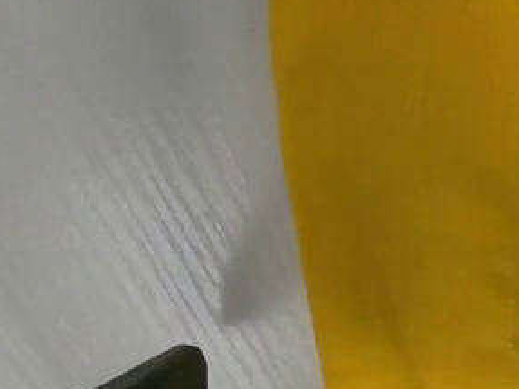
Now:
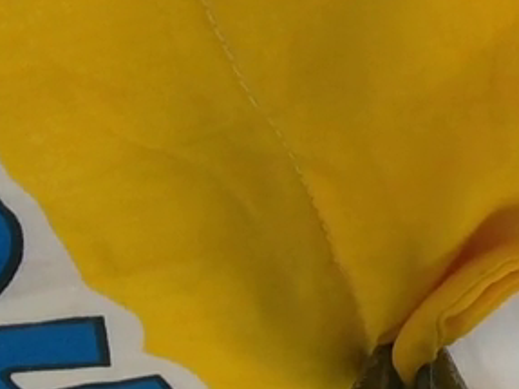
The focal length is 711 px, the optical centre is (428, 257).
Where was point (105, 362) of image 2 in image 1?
out of view
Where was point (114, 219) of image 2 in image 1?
out of view
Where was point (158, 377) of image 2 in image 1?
out of view
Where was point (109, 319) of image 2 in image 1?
out of view
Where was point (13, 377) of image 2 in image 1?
out of view
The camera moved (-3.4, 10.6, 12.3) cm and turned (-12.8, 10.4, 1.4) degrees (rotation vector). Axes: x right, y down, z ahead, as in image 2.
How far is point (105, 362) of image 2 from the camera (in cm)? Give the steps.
In image 1: out of view, so can't triangulate
Depth ≈ 14.2 cm
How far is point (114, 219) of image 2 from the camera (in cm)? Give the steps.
In image 1: out of view, so can't triangulate
Depth ≈ 11.8 cm
